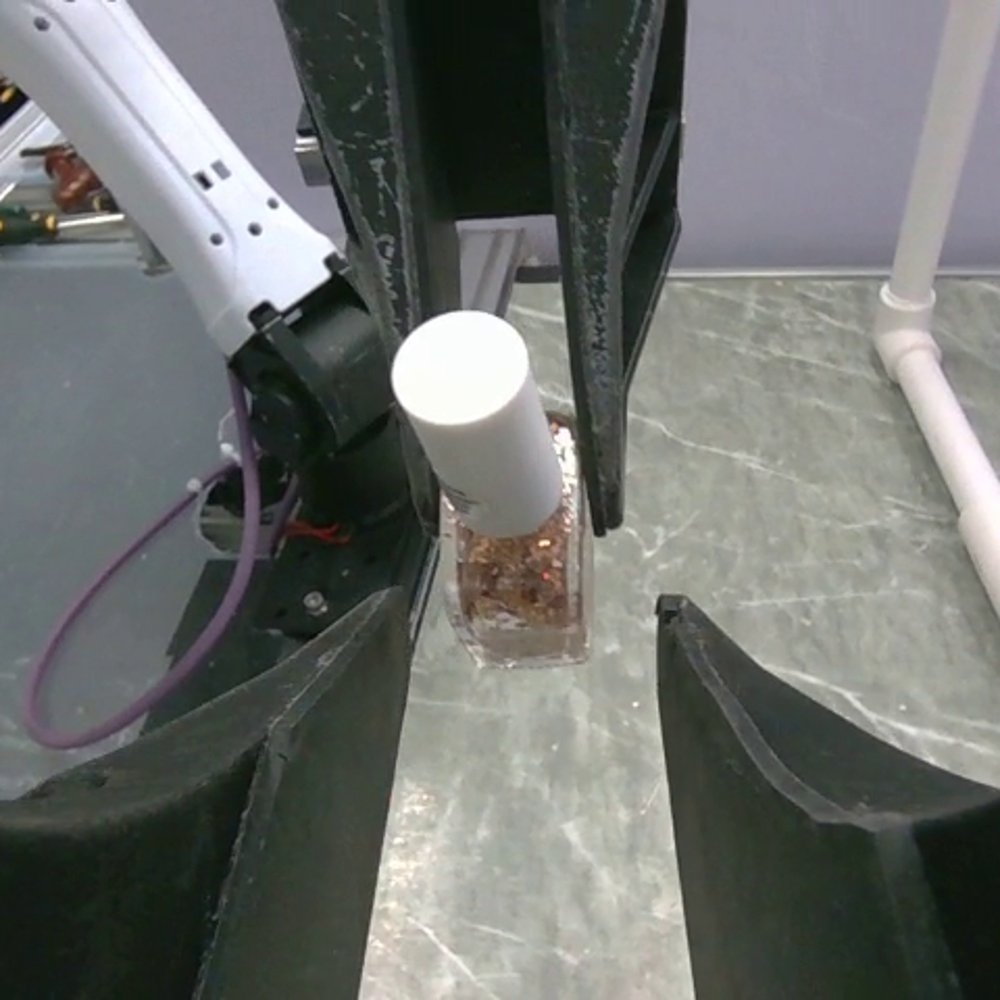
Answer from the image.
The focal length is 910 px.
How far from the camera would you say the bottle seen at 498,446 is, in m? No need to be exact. about 0.10 m
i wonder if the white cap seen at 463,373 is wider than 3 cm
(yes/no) no
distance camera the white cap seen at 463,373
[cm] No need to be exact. about 10 cm
